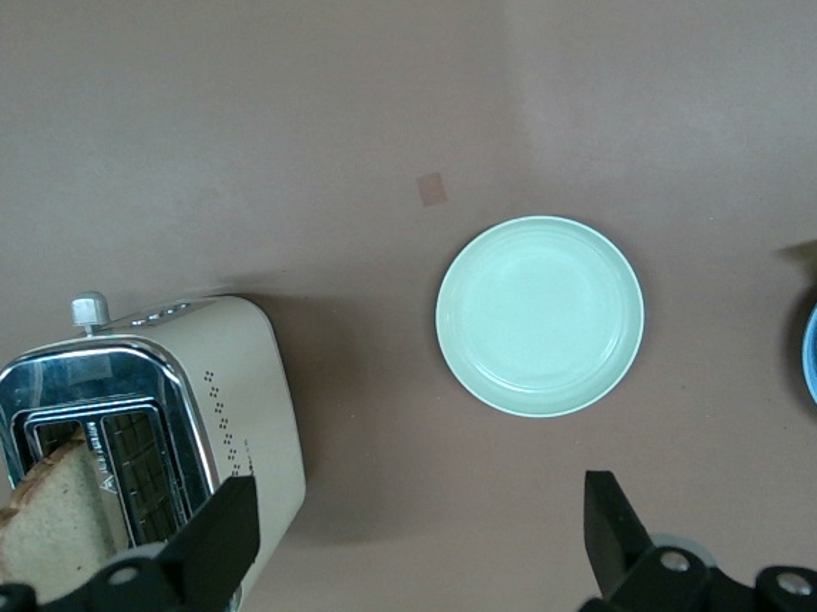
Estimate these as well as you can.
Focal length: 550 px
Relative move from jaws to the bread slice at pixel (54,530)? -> Left 27.8 cm; down 13.7 cm; forward 21.3 cm.
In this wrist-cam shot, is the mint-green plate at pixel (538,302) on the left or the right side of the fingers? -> Right.
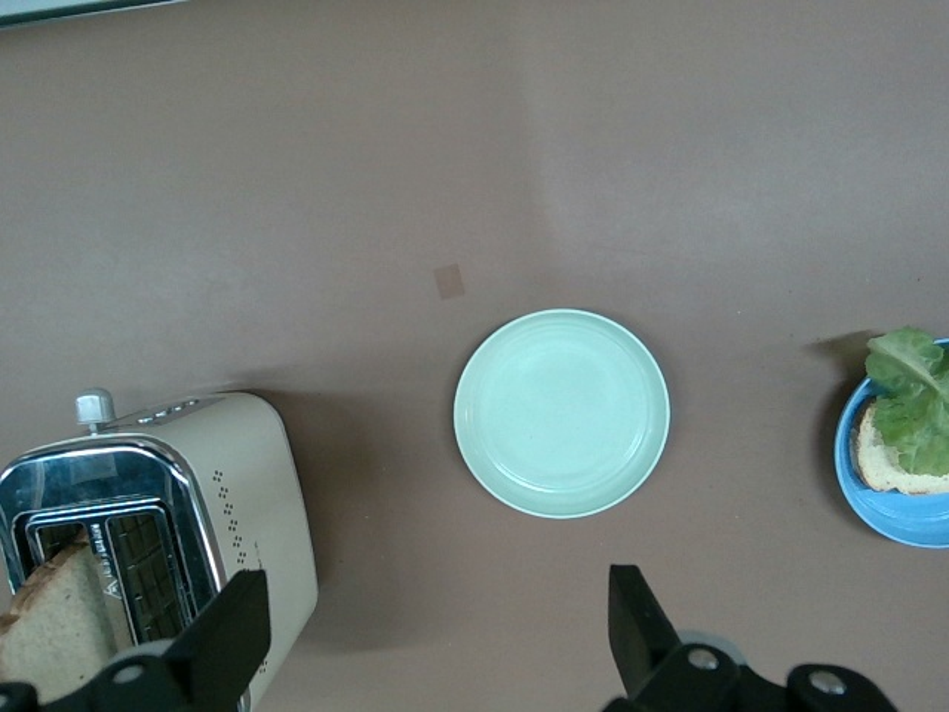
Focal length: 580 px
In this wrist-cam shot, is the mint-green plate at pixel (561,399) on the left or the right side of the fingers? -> Right.
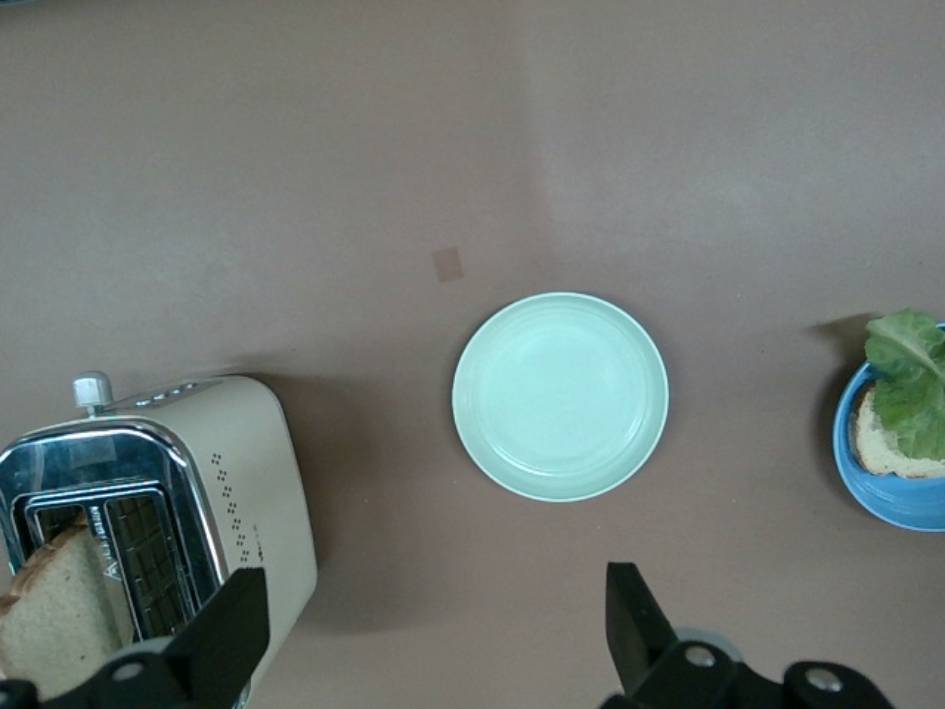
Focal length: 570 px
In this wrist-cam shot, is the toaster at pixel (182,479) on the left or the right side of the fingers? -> Left.
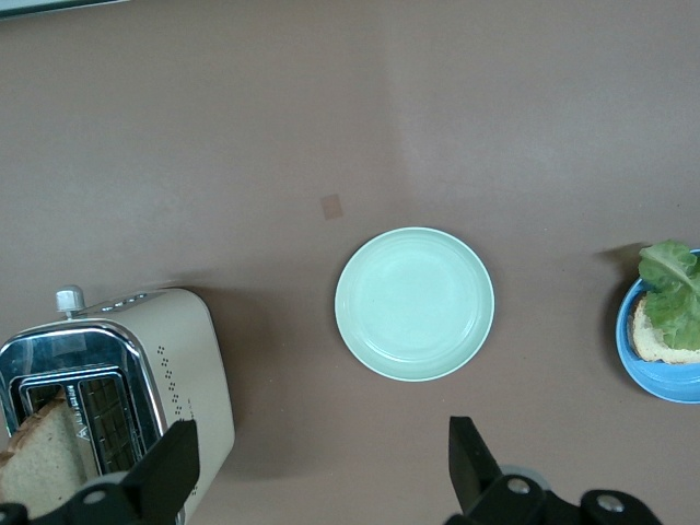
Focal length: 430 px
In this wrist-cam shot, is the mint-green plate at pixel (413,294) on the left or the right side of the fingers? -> Right.
